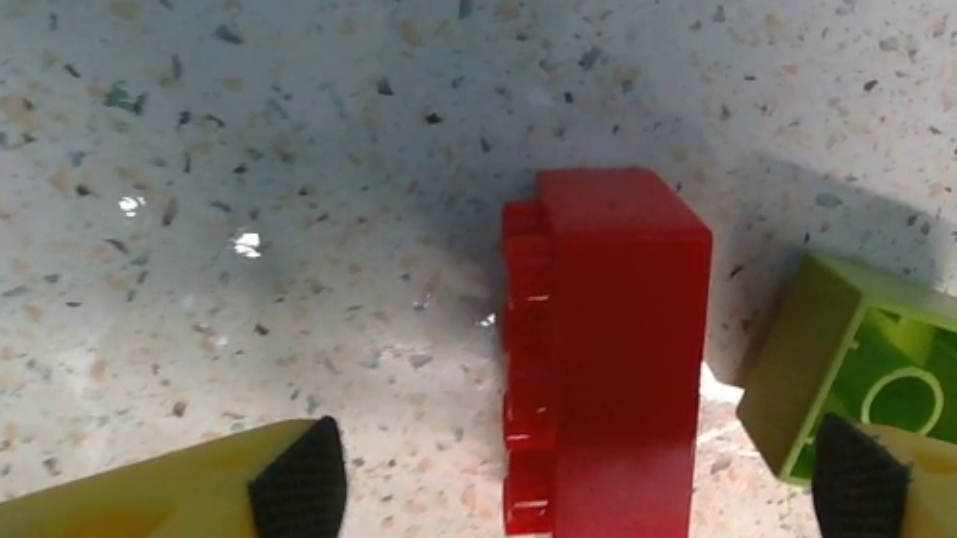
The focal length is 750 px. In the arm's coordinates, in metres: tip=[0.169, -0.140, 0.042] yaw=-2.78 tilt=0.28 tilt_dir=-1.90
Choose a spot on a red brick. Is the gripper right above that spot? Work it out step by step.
Red brick: pixel (600, 399)
Where the gripper would land: (578, 452)
Offset right in the picture ≈ 0.003 m
Offset up in the picture ≈ 0.007 m
Picture right, in the arm's axes = (cos(yaw), sin(yaw)) = (cos(-2.78), sin(-2.78)) = (-0.935, -0.354)
Picture up, in the arm's axes = (-sin(yaw), cos(yaw)) = (0.354, -0.935)
Move = offset right * picture right + offset up * picture up = 0.003 * (-0.935, -0.354) + 0.007 * (0.354, -0.935) = (0.000, -0.008) m
Target = tip + move = (0.169, -0.140) + (0.000, -0.008) = (0.169, -0.148) m
Distance to move = sqrt(0.000^2 + (-0.008)^2) = 0.008 m
Lined up (within 0.02 m)? 0.008 < 0.02, so yes
